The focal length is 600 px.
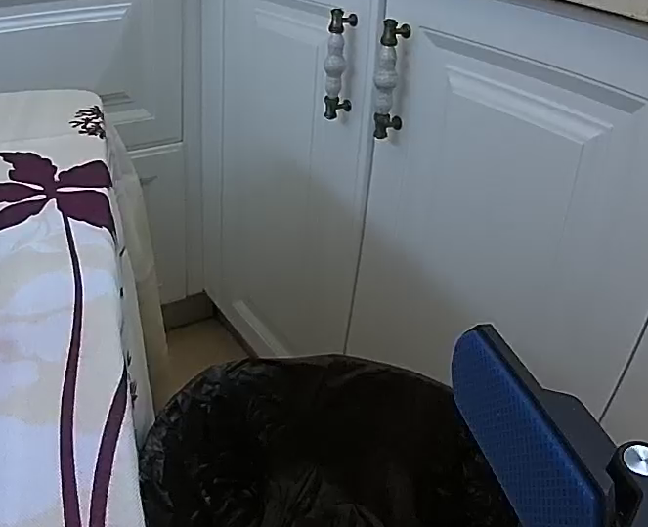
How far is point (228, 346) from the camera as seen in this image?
1078mm

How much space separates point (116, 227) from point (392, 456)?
0.31 metres

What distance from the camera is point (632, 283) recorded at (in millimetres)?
424

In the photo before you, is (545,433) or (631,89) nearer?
(545,433)

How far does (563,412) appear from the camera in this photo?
0.312 ft

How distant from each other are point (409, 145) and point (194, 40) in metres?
0.45

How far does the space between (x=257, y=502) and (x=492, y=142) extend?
1.204 ft

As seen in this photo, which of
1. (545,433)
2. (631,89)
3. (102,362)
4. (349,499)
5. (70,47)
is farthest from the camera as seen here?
(70,47)

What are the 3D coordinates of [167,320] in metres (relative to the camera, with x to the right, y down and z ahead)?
(-0.288, 0.110, 1.101)

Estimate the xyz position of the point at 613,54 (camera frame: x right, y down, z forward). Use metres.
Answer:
(0.215, -0.138, 0.381)

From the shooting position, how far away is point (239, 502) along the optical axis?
0.49 meters

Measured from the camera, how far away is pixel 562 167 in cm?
45.1

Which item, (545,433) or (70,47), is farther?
(70,47)

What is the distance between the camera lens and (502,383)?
106mm

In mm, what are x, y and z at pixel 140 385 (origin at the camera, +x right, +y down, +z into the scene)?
(-126, 89, 410)

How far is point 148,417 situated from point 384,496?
21.4cm

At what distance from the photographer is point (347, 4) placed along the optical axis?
588 millimetres

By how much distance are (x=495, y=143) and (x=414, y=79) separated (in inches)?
4.23

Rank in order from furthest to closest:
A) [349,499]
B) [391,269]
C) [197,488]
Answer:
[391,269] → [349,499] → [197,488]

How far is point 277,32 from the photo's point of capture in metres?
0.70

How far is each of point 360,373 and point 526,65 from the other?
28.0 cm

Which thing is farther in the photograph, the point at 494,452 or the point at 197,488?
the point at 197,488

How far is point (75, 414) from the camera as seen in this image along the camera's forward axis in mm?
191
